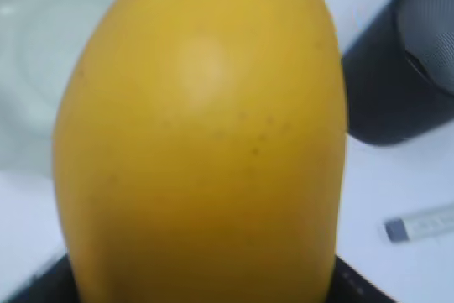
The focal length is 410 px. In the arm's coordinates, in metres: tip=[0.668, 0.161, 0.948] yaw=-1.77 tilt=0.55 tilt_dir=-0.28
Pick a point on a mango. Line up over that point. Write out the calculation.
Mango: pixel (204, 180)
Going straight down, the gripper lands at: (198, 273)
Gap right in the picture ≈ -0.003 m
Gap up in the picture ≈ 0.020 m
Picture right, in the arm's axes = (cos(yaw), sin(yaw)) = (cos(-1.77), sin(-1.77)) = (-0.198, -0.980)
Picture up, in the arm's axes = (-sin(yaw), cos(yaw)) = (0.980, -0.198)
Move = gap right × picture right + gap up × picture up = -0.003 × (-0.198, -0.980) + 0.020 × (0.980, -0.198) = (0.020, -0.001) m
Goal = tip + move = (0.668, 0.161) + (0.020, -0.001) = (0.688, 0.160) m
Length of the move = √(0.020² + (-0.001)²) = 0.02002 m
Lined up already (within 0.02 m)? 0.02002 ≥ 0.02, so no
